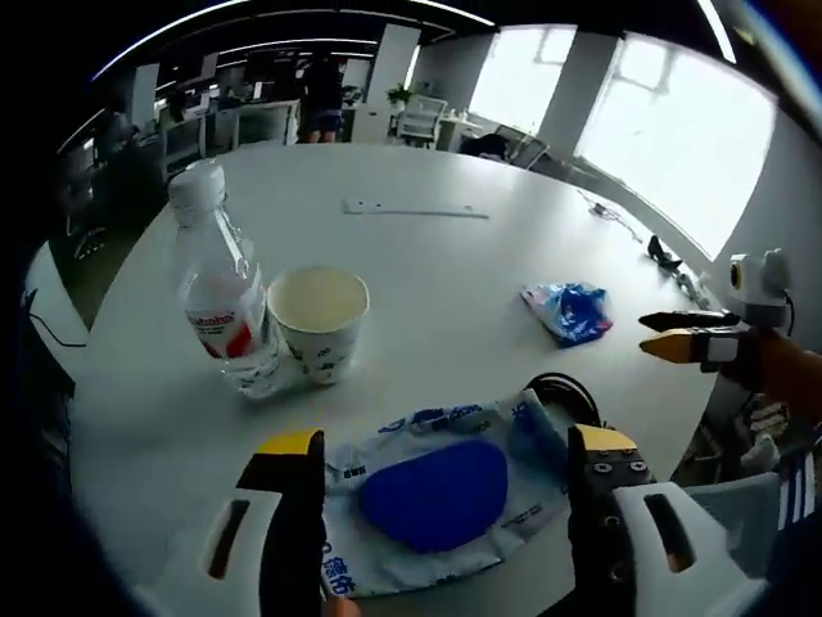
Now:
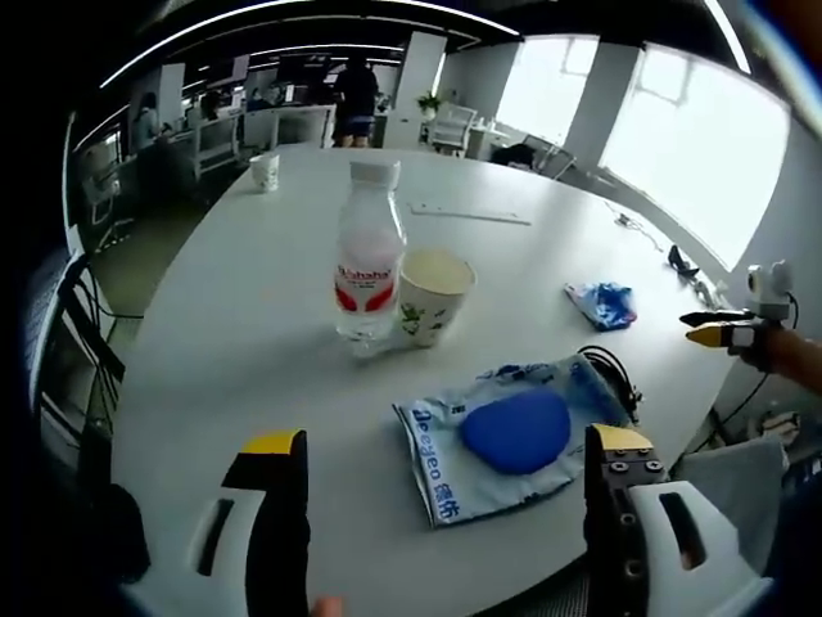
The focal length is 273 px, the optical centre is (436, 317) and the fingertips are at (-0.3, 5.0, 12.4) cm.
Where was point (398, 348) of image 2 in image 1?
[296, 388]
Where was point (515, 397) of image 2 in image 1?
[435, 453]
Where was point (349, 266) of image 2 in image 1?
[192, 311]
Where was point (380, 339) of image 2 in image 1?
[271, 379]
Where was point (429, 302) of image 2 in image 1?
[305, 342]
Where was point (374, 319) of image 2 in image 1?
[247, 363]
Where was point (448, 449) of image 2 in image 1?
[341, 519]
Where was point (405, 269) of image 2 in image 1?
[274, 301]
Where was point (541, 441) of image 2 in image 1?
[467, 509]
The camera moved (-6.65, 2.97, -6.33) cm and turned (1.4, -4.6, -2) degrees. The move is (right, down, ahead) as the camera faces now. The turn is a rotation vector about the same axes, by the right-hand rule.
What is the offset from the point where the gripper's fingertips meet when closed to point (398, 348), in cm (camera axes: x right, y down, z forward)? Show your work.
Same point in image 1: (296, 388)
Lens distortion: too large to triangulate
Depth by eye ≈ 27.3 cm
Right of the camera = (x − centre x) × depth ÷ focal length = (398 − 436) × 27.3 ÷ 273 = -3.8 cm
Down from the camera = (y − centre y) × depth ÷ focal length = (348 − 317) × 27.3 ÷ 273 = 3.1 cm
Offset = (right, down, depth) − fingertips = (-3.8, 3.1, 27.3) − (-0.3, 5.0, 12.4) = (-3.5, -1.9, 14.9) cm
Would closing now pinch that exact spot? no
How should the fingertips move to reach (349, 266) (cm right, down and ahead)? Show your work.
Same point in image 1: (192, 311)
Lens distortion: too large to triangulate
Depth by eye ≈ 17.9 cm
Right of the camera ≈ -5.9 cm
Down from the camera ≈ -3.5 cm
Offset = (right, down, depth) − fingertips = (-5.9, -3.5, 17.9) − (-0.3, 5.0, 12.4) = (-5.6, -8.5, 5.5) cm
Would closing now pinch that exact spot? no
